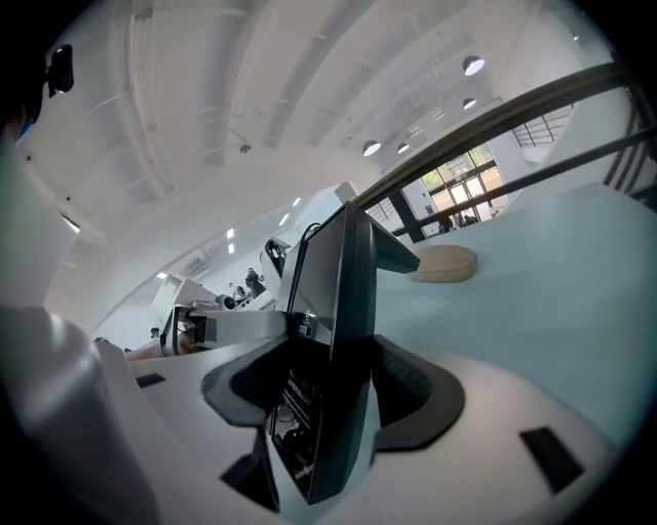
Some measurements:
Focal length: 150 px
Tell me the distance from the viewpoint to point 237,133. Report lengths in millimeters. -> Approximately 2251 mm
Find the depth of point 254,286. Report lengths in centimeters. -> Approximately 323 cm
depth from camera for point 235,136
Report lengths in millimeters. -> Approximately 2183 mm
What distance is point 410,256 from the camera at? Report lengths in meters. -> Approximately 0.14 m
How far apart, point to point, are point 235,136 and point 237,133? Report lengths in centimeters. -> Approximately 16 cm
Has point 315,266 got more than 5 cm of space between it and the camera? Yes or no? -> Yes
